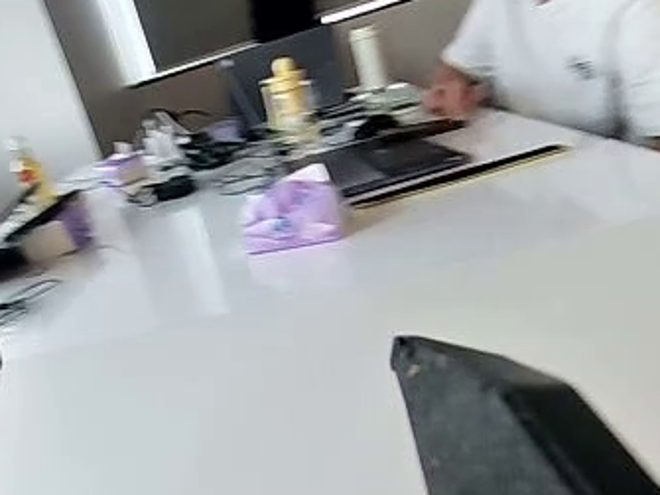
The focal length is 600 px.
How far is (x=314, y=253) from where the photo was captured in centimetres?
68.4

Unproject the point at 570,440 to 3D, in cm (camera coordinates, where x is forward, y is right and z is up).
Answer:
(6.6, 2.5, -2.0)

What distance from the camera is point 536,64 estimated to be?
1033 mm

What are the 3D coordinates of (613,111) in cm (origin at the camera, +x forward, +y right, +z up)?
(96.3, 38.9, 18.5)

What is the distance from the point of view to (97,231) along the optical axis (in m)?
1.060

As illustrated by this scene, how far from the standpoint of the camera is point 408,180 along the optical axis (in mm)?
833

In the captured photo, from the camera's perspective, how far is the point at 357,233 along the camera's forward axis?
0.717m

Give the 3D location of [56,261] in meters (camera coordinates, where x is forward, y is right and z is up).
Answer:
(0.925, -0.447, -0.019)

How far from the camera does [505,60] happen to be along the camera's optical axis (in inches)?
43.52

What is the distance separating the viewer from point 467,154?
35.36 inches

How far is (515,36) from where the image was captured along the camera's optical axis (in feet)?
3.503

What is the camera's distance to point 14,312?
71.9 cm
